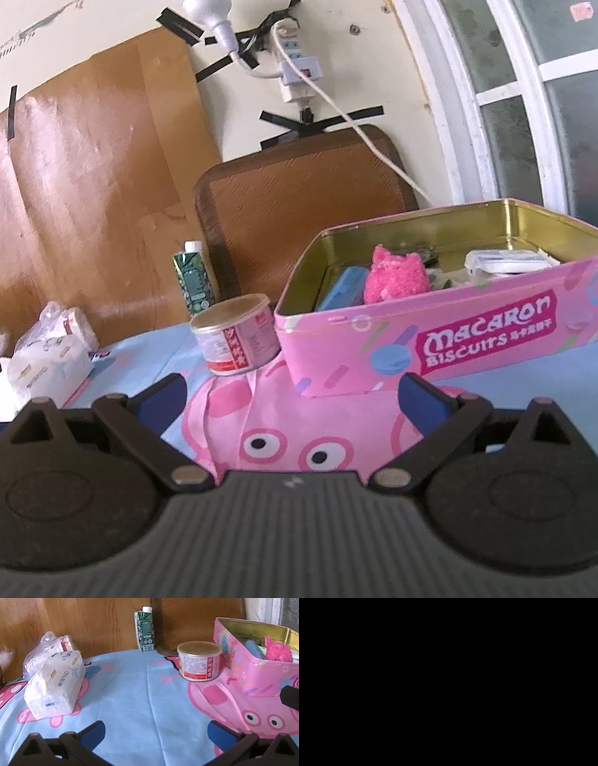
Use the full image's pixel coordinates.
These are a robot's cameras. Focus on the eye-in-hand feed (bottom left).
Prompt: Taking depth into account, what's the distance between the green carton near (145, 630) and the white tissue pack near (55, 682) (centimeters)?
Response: 29.1cm.

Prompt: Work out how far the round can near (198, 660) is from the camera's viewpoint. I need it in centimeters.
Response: 27.0cm.

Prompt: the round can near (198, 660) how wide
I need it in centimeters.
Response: 7.4cm.

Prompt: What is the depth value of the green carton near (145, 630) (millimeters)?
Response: 442mm.

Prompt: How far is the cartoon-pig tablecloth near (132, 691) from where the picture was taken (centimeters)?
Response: 28.2cm.

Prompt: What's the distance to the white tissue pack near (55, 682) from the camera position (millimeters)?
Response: 227mm.

